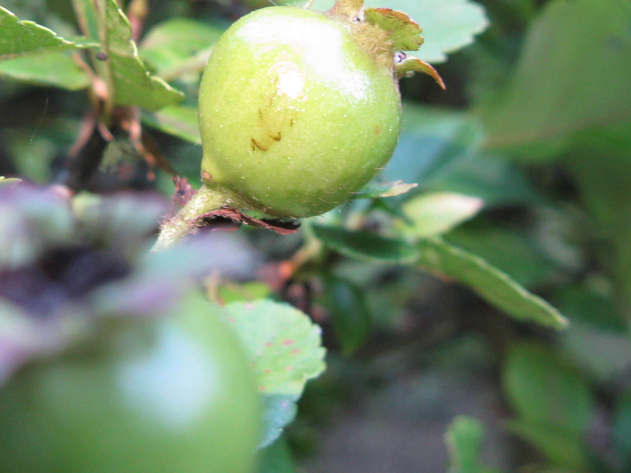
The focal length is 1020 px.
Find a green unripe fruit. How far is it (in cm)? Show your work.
Position in the image: (297, 111)
Endpoints: (254, 207), (337, 17)
Span in the image = sqrt((337 - 254)^2 + (207 - 17)^2) = 207 px
True span: about 1.3 cm
Depth = focal length * true span / span in the image = 1020 * 1.3 / 207 = 6.4 cm
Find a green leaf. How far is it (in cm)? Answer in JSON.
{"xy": [625, 88], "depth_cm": 13.1}
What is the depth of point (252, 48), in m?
0.07
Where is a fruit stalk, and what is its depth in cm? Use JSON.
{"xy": [191, 216], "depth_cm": 6.6}
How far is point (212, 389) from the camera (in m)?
0.05
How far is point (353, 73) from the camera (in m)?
0.07
